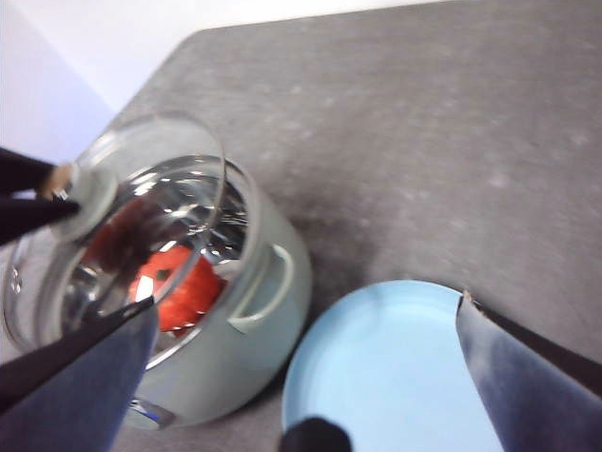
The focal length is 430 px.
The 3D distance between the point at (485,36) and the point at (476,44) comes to 0.017 m.
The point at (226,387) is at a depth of 0.357 m.
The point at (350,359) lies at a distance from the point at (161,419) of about 0.169 m.
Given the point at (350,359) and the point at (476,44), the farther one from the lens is the point at (476,44).
